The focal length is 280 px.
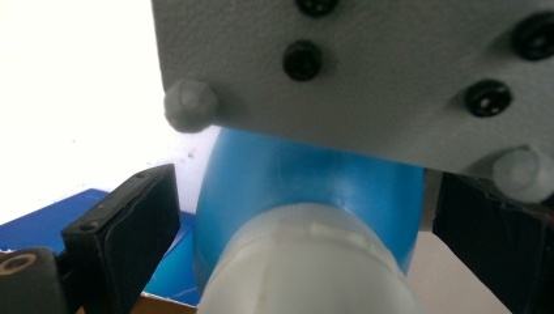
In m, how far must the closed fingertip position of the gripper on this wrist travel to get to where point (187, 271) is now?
0.209

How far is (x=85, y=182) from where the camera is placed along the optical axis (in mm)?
383

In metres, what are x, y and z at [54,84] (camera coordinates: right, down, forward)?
(-0.283, -0.093, 0.357)

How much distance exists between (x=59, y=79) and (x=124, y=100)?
0.085 meters

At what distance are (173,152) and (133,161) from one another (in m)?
0.055

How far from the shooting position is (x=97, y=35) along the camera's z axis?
1.132ft

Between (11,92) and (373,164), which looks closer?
(373,164)

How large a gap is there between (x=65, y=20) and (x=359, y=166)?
0.421m

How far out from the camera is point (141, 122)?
0.365m

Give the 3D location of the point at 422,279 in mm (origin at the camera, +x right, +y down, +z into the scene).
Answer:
(209, 175, 404)

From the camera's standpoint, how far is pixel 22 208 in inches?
15.40

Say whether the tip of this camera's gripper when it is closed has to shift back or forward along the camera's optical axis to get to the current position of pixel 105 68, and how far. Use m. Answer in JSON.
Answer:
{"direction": "forward", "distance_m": 0.239}

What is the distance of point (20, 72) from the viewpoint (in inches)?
13.97

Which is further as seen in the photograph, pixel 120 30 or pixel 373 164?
pixel 120 30

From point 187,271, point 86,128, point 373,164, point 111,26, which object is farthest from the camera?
point 86,128

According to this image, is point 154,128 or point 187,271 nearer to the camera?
point 187,271

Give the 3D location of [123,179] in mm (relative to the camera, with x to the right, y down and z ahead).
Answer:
(-207, 30, 380)

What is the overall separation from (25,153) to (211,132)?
0.252m

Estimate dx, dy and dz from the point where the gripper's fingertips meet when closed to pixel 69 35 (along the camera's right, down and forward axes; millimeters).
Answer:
(-264, -156, 232)

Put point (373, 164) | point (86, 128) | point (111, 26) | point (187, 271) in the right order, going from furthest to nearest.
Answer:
point (86, 128)
point (111, 26)
point (187, 271)
point (373, 164)

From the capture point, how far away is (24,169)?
0.380 m

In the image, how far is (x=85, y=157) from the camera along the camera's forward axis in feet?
1.233

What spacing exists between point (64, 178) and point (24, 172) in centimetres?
5.5

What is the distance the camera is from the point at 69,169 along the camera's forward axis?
379mm

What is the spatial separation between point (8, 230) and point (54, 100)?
7.12 inches

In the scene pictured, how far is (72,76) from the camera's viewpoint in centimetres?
35.5

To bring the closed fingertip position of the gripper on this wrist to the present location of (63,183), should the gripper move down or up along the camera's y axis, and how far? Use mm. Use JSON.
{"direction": "down", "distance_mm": 29}
